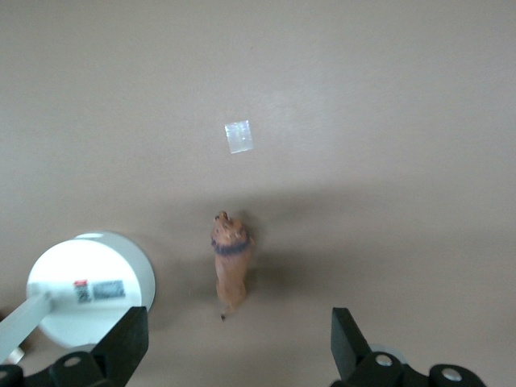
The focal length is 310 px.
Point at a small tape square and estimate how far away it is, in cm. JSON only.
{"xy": [239, 137], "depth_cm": 31.7}
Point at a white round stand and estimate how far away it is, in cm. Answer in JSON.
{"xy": [89, 287], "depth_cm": 31.8}
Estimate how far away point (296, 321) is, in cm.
34.1
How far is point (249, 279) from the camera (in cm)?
33.7
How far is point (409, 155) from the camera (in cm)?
31.2
